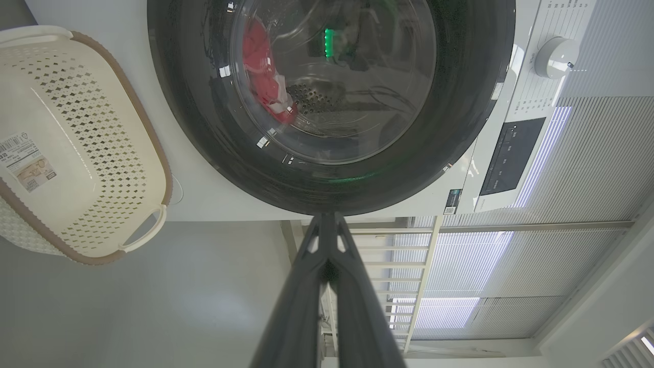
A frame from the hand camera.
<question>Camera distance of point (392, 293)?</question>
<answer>1.894 m</answer>
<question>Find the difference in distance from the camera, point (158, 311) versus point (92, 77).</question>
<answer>0.217 m</answer>
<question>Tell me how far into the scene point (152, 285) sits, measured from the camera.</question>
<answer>0.562 m</answer>
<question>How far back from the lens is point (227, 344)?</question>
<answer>0.871 m</answer>
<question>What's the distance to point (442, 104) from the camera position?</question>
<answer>0.355 m</answer>
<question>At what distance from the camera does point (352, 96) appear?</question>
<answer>0.442 m</answer>
